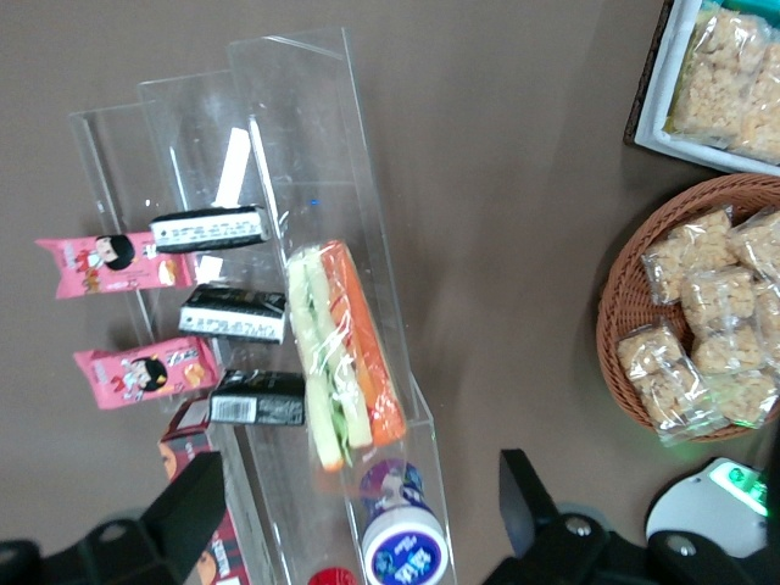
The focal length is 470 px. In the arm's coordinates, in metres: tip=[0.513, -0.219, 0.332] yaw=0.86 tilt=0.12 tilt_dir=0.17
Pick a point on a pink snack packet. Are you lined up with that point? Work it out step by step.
Pink snack packet: at (117, 262)
Where the gripper would land: (358, 337)
Offset right in the picture ≈ -0.200 m
Offset up in the picture ≈ 0.033 m
Picture right, in the arm's axes = (cos(yaw), sin(yaw)) = (cos(0.86), sin(0.86)) = (0.652, 0.758)
Picture up, in the arm's axes = (-sin(yaw), cos(yaw)) = (-0.758, 0.652)
Move = offset right · picture right + offset up · picture up = -0.200 · (0.652, 0.758) + 0.033 · (-0.758, 0.652) = (-0.155, -0.130) m
New position = tip + move = (0.513, -0.219) + (-0.155, -0.130) = (0.358, -0.349) m
Distance to move = √((-0.155)² + (-0.130)²) = 0.202 m
Lined up (within 0.02 m)? 0.202 ≥ 0.02, so no
